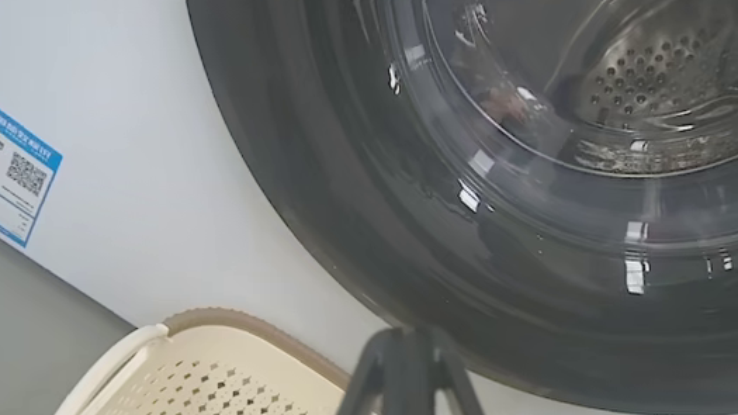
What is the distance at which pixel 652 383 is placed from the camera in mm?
406

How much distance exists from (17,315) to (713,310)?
507mm

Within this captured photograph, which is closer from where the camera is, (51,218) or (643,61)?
(643,61)

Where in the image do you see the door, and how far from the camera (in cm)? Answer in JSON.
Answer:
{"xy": [262, 82], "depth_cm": 40.8}

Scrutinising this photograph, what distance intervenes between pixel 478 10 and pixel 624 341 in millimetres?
216

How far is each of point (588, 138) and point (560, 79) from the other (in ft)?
0.134

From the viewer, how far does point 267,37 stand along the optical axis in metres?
0.398

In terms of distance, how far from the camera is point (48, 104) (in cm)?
49.4

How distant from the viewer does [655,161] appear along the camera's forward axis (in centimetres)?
41.6

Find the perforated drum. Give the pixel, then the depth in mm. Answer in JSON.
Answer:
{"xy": [652, 76], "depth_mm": 400}

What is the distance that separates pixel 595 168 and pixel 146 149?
0.294 metres

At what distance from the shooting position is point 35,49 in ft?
1.574

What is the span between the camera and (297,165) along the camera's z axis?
42.2 cm

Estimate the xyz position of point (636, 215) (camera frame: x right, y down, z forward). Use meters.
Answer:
(0.167, 0.005, 0.424)

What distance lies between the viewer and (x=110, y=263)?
0.544m

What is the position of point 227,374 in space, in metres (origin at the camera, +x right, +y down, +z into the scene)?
(-0.100, 0.120, 0.496)

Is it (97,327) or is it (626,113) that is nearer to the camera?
(626,113)

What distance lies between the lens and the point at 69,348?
56.2 centimetres
